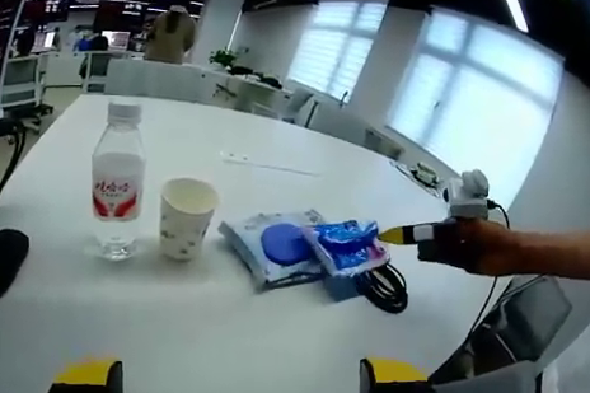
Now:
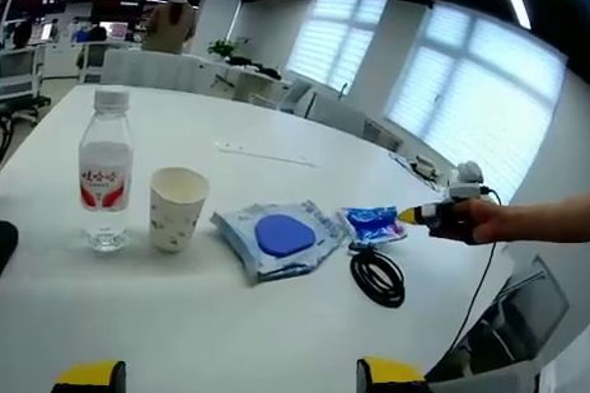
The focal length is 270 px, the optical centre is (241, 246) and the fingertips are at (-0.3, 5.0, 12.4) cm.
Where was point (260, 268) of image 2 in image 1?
[267, 276]
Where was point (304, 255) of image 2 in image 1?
[309, 263]
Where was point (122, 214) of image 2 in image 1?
[134, 224]
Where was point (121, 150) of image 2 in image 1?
[134, 162]
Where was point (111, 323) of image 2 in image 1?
[120, 330]
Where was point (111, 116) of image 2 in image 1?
[124, 128]
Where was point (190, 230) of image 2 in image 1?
[199, 240]
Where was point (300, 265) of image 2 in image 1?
[305, 273]
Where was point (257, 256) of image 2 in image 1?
[264, 264]
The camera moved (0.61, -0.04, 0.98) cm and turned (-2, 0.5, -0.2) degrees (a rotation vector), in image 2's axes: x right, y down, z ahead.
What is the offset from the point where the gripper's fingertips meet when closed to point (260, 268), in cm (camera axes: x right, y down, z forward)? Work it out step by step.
In image 1: (267, 276)
Lens distortion: small
Corrected for the turn = (267, 276) rotated by (2, -0.5, 0.2) degrees = (264, 267)
Disparity in x = 264 - 260 = 4 px, too small to triangulate
Depth by eye ≈ 31.2 cm
Right of the camera = (x - centre x) · depth / focal length = (260 - 241) · 31.2 / 270 = 2.2 cm
Down from the camera = (y - centre y) · depth / focal length = (268 - 246) · 31.2 / 270 = 2.5 cm
Offset = (right, down, depth) - fingertips = (2.2, 2.5, 31.2) - (-0.3, 5.0, 12.4) = (2.5, -2.5, 18.8) cm
If I closed now, would that point be between the fingertips? no
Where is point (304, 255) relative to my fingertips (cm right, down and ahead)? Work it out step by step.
In image 1: (309, 263)
Lens distortion: small
Corrected for the turn = (309, 263) rotated by (2, -0.5, 0.2) degrees = (306, 254)
Disparity in x = 306 - 304 = 2 px, too small to triangulate
Depth by eye ≈ 37.0 cm
Right of the camera = (x - centre x) · depth / focal length = (304 - 241) · 37.0 / 270 = 8.6 cm
Down from the camera = (y - centre y) · depth / focal length = (255 - 246) · 37.0 / 270 = 1.2 cm
Offset = (right, down, depth) - fingertips = (8.6, 1.2, 37.0) - (-0.3, 5.0, 12.4) = (8.9, -3.8, 24.6) cm
If I closed now, would that point be between the fingertips? no
